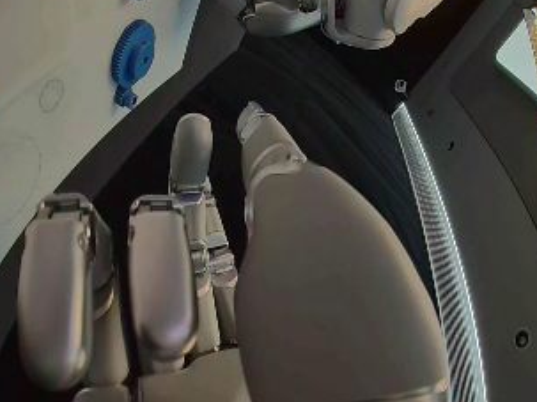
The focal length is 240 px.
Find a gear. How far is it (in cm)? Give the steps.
Pixel: (133, 52)
Opposite edges: (117, 103), (144, 22)
Size in pixels = sqrt((144 - 117)**2 + (103 - 22)**2) = 85 px
Physical size ~ 7.7 cm
Depth = focal length * physical size / size in pixels = 240 * 7.7 / 85 = 21.7 cm
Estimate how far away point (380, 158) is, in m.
1.816
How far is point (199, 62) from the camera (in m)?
0.483
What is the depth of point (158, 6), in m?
0.220
